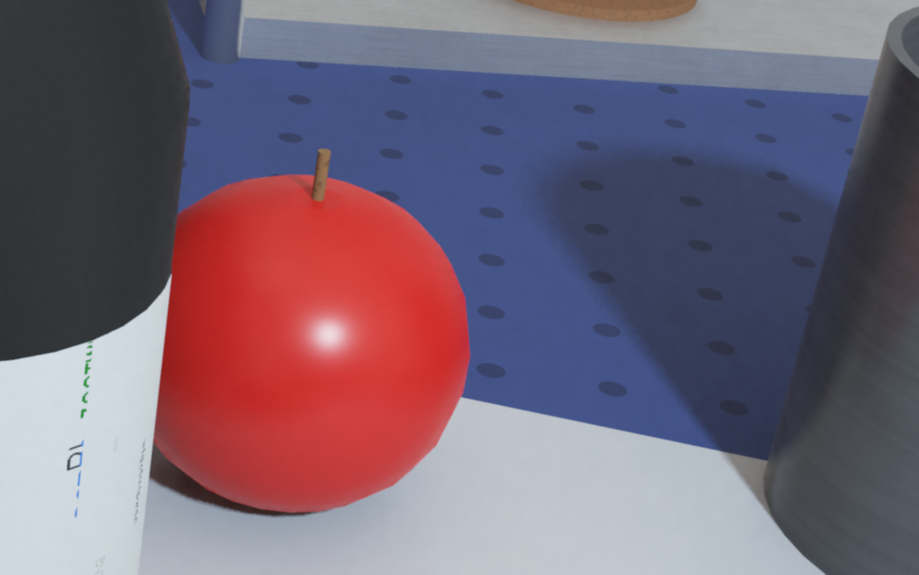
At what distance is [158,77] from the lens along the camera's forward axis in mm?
229

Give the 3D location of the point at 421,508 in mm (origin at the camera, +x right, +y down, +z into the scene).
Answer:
(-8, 46, 421)

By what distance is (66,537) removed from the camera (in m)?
0.243

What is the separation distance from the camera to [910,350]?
39.6cm

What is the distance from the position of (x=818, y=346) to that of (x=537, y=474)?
68 mm

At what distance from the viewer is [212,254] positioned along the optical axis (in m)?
0.381

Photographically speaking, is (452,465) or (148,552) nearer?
(148,552)

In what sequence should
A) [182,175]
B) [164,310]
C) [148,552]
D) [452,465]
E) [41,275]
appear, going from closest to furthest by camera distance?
[41,275] → [164,310] → [148,552] → [452,465] → [182,175]

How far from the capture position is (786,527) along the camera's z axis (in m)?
0.434

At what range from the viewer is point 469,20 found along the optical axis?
2.147 ft

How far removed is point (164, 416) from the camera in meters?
0.386

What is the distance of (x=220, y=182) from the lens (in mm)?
546

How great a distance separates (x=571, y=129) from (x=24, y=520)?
40.2 cm

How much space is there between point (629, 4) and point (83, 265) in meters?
0.478

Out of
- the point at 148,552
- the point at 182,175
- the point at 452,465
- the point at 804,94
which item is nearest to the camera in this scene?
the point at 148,552

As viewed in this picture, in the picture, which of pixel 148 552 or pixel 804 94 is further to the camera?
pixel 804 94

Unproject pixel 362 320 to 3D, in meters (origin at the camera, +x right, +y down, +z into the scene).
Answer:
(-0.018, 0.006, 0.377)

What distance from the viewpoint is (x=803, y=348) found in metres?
0.433

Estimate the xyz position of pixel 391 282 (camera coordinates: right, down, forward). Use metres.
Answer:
(-0.013, -0.001, 0.383)

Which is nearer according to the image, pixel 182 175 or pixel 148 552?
pixel 148 552

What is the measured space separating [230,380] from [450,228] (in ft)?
0.581

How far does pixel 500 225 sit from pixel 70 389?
0.325m
